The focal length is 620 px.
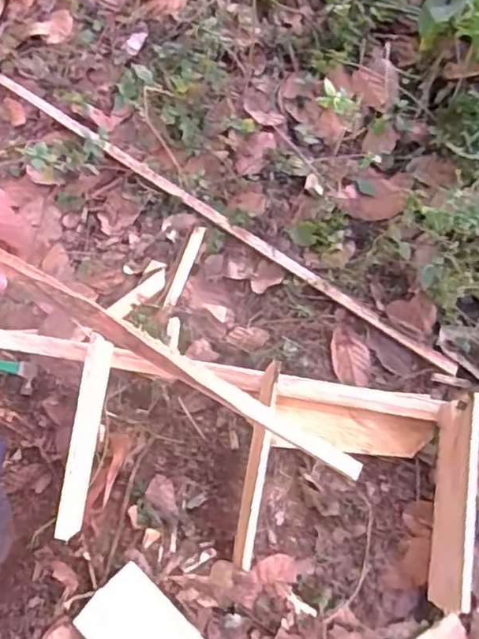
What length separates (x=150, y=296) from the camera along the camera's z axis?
113.5cm

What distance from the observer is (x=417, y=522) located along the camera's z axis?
100.0 cm

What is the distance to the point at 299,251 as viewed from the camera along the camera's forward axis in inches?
46.30

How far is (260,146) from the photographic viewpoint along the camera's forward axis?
4.153 ft

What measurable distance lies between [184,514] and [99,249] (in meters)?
0.53

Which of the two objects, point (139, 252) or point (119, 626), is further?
point (139, 252)

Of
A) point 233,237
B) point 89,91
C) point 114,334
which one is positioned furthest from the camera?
point 89,91

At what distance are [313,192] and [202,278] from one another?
0.929ft

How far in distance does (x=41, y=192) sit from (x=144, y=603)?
792 millimetres

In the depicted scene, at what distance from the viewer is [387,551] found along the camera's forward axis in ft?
3.20

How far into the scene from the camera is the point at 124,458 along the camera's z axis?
3.368ft

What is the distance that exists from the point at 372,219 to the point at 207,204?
0.32m

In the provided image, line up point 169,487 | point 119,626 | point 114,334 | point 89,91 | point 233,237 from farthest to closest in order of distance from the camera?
point 89,91, point 233,237, point 169,487, point 119,626, point 114,334

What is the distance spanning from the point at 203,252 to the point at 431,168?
1.616ft

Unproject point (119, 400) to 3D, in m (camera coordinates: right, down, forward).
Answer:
(-0.209, 0.140, 1.064)

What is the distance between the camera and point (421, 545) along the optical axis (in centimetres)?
98.5

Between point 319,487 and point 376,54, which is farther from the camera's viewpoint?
point 376,54

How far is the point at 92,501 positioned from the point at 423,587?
1.740 feet

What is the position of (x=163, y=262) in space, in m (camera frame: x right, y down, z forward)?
(-0.146, -0.109, 1.178)

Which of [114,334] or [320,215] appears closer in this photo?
[114,334]

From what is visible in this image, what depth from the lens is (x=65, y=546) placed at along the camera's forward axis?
3.210 feet

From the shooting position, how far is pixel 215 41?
1.32 meters

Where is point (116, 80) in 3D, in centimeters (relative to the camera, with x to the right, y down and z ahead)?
(-26.5, -51.4, 131.5)
